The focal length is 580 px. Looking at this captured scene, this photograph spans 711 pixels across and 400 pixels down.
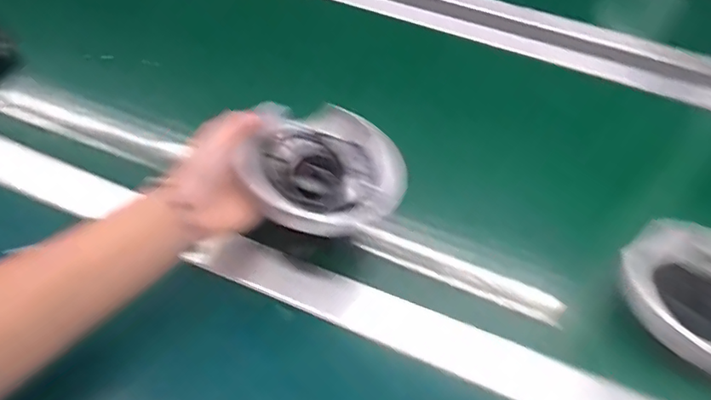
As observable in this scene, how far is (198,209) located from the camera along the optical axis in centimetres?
37.5

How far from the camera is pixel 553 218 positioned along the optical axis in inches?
41.30

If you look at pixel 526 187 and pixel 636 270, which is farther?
pixel 526 187

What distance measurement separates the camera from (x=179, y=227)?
36.5 cm

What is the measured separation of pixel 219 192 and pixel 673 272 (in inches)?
14.32

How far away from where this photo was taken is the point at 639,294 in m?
0.44

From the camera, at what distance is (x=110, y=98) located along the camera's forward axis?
3.347 ft

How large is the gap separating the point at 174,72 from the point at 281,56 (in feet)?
0.68

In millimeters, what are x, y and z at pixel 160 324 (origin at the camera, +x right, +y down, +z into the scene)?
(-137, 87, 401)

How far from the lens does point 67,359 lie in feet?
1.23

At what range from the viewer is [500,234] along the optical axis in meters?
1.13

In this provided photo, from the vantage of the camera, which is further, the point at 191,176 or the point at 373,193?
the point at 373,193

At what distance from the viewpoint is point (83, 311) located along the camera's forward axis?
1.093ft

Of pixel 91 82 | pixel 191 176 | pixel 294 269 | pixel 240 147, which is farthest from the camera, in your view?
pixel 91 82

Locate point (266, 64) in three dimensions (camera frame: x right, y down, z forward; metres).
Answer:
(-0.162, -0.245, 1.014)

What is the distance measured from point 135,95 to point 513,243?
768 mm

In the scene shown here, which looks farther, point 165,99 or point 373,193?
point 165,99

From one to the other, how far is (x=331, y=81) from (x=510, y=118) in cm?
33.0

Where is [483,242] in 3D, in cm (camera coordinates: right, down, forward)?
(24.5, 8.1, 114.8)

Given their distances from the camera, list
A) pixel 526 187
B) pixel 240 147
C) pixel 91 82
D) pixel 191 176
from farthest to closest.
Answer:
pixel 526 187, pixel 91 82, pixel 240 147, pixel 191 176

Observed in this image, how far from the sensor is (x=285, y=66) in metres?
1.03

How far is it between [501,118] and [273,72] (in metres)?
0.42

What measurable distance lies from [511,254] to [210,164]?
840mm
